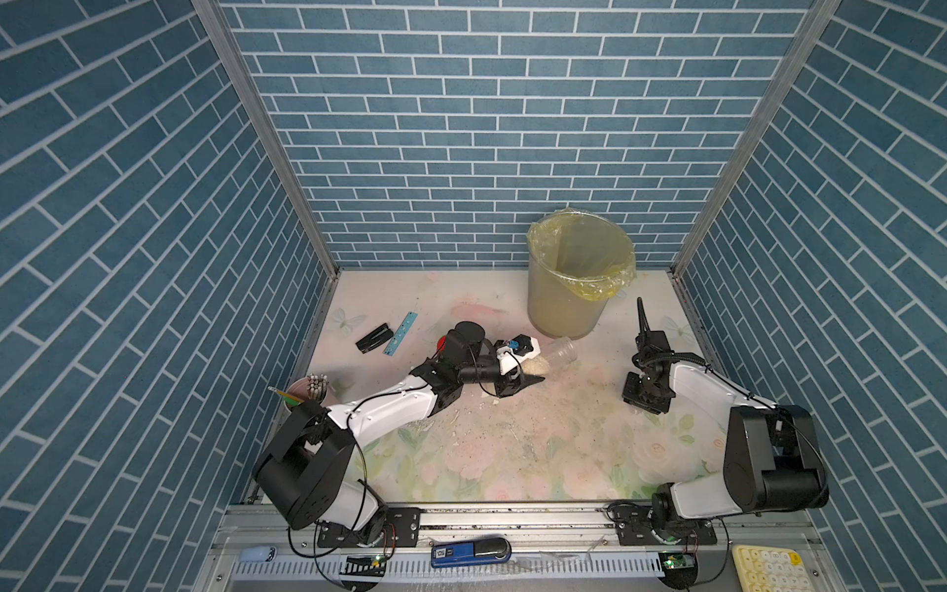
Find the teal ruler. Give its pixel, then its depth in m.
(395, 341), 1.051 m
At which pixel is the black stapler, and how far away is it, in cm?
(382, 334), 103.8 cm
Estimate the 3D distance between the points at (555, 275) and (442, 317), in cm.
42.1
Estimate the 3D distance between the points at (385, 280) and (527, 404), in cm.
61.9
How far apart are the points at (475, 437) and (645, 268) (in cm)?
83.4
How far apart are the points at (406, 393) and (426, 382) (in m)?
0.055
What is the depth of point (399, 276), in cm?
122.7
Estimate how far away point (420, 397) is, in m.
0.581
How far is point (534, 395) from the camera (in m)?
0.948
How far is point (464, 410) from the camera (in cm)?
92.1
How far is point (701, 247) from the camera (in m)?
1.157
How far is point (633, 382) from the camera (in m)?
0.845
